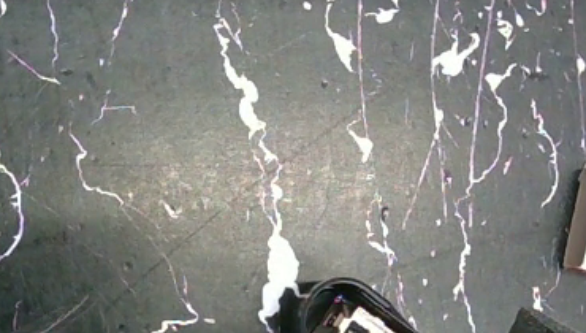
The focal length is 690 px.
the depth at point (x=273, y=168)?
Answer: Roughly 230 mm.
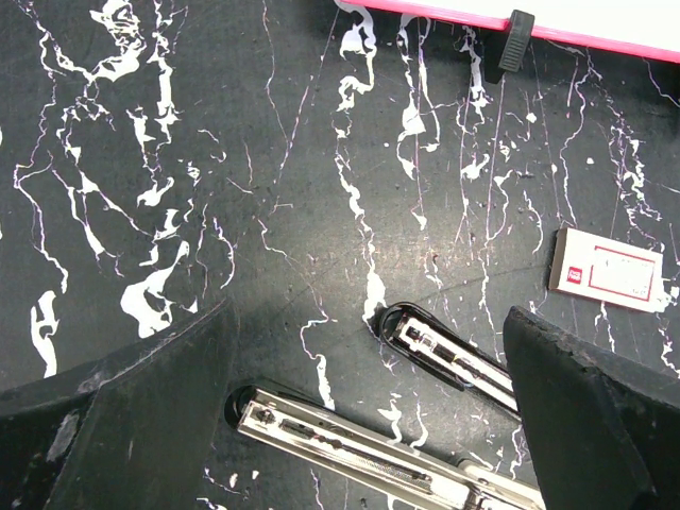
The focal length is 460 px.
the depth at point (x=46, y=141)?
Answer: Roughly 264 mm.
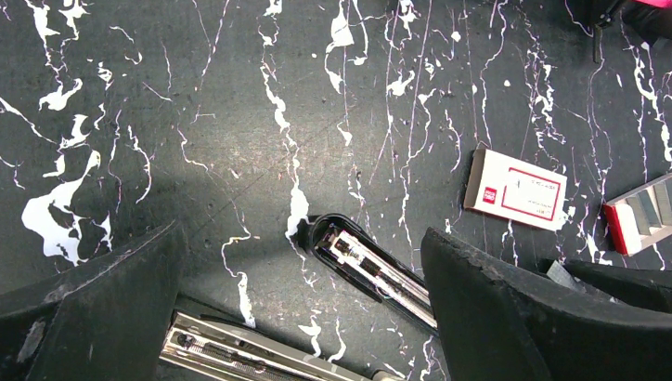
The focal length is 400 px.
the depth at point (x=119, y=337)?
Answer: Roughly 96 mm.
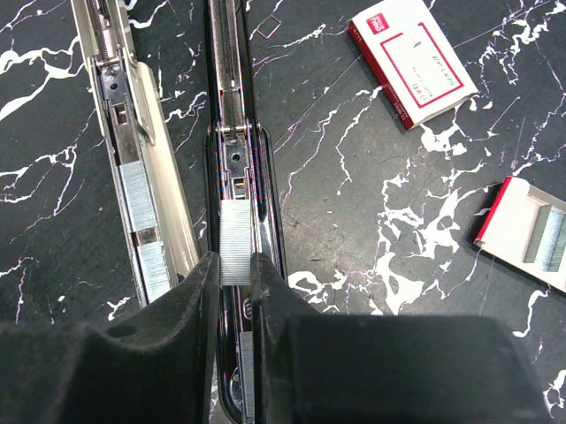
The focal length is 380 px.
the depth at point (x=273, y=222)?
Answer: Roughly 197 mm.
